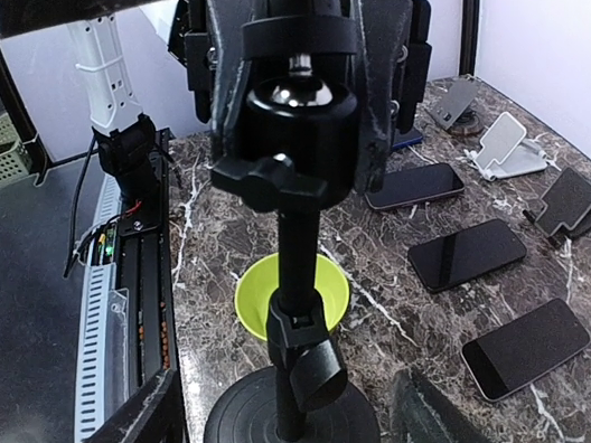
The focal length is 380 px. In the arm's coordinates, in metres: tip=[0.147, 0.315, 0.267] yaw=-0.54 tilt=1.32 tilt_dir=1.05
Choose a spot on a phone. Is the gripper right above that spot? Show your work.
Phone: at (515, 355)
Where the gripper would land: (293, 411)
Error right in the image ≈ 0.206 m
Error up in the image ≈ 0.099 m
Image right, in the arm's axes = (cos(yaw), sin(yaw)) = (cos(-0.54), sin(-0.54)) = (0.858, -0.514)
Image up, in the arm's axes = (-sin(yaw), cos(yaw)) = (0.514, 0.858)
Move = error right × image right + error up × image up = 0.206 × (0.858, -0.514) + 0.099 × (0.514, 0.858) = (0.228, -0.021) m
New position = tip + move = (0.147, 0.315) + (0.228, -0.021) = (0.375, 0.294) m
Distance to move = √(0.228² + (-0.021)²) = 0.229 m
Lined up (within 0.02 m)? 0.229 ≥ 0.02, so no
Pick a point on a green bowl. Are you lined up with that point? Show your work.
Green bowl: at (259, 282)
Where the gripper would land: (293, 411)
Error right in the image ≈ -0.051 m
Error up in the image ≈ 0.210 m
Image right, in the arm's axes = (cos(yaw), sin(yaw)) = (cos(-0.54), sin(-0.54)) = (0.858, -0.514)
Image up, in the arm's axes = (-sin(yaw), cos(yaw)) = (0.514, 0.858)
Move = error right × image right + error up × image up = -0.051 × (0.858, -0.514) + 0.210 × (0.514, 0.858) = (0.064, 0.206) m
New position = tip + move = (0.147, 0.315) + (0.064, 0.206) = (0.211, 0.521) m
Distance to move = √(0.064² + 0.206²) = 0.216 m
Lined up (within 0.02 m)? 0.216 ≥ 0.02, so no
